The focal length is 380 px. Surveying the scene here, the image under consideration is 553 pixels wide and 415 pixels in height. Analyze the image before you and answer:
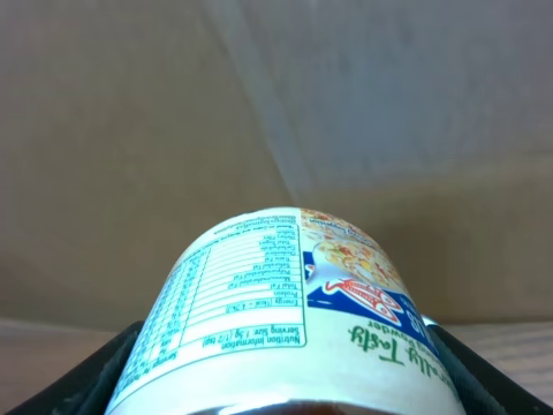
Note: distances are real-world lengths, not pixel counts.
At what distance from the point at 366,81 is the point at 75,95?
16.1 cm

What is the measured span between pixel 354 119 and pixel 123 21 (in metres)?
0.117

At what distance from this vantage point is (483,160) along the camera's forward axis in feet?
0.566

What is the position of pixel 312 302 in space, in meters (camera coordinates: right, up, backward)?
(0.007, -0.018, -0.070)

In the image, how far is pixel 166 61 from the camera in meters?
0.184

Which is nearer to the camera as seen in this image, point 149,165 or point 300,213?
point 300,213

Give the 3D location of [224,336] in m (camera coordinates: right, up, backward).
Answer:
(-0.009, -0.023, -0.067)

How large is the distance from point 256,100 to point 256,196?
6.2cm

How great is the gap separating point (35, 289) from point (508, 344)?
42.1cm

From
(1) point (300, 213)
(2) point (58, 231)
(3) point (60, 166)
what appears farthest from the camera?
(2) point (58, 231)

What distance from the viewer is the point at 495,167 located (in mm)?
173

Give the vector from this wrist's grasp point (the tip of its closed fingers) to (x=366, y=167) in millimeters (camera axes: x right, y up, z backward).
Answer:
(42, 55, -96)

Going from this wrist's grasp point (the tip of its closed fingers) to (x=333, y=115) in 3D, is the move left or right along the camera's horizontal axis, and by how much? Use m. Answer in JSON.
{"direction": "right", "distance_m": 0.022}

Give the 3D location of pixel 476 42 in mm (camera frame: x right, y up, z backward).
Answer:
(78, 65, -141)

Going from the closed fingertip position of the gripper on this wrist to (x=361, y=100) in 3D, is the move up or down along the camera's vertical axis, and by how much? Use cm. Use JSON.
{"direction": "up", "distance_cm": 8.3}

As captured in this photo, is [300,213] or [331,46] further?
[331,46]

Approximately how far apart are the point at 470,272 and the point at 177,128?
7.49 inches

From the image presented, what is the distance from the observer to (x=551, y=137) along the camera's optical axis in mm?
157

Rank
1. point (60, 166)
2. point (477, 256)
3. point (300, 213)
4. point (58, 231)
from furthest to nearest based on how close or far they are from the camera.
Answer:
point (58, 231)
point (60, 166)
point (477, 256)
point (300, 213)

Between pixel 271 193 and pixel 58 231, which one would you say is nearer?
pixel 271 193

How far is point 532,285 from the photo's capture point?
210mm

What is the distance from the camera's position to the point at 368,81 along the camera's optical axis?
162 millimetres

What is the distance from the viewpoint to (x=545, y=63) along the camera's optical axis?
0.139m

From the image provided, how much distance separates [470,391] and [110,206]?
262 millimetres

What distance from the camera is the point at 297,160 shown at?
200 millimetres

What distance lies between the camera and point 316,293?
7.2cm

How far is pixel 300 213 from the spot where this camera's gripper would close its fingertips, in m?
0.033
